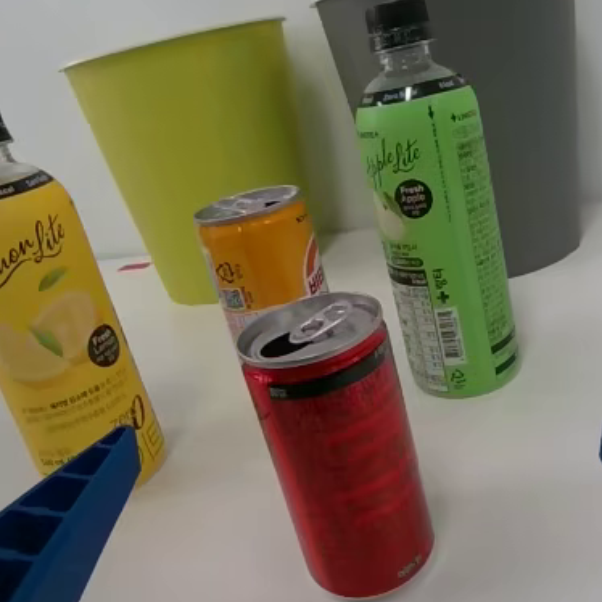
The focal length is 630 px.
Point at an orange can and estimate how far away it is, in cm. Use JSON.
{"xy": [256, 250], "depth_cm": 28.2}
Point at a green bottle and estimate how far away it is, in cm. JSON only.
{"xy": [422, 147], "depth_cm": 29.9}
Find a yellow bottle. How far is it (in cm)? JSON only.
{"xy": [55, 340], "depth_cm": 29.6}
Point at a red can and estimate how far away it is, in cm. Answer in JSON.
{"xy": [325, 393], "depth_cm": 20.2}
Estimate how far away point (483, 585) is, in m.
0.230
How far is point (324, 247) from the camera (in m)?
0.664
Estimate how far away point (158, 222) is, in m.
0.558
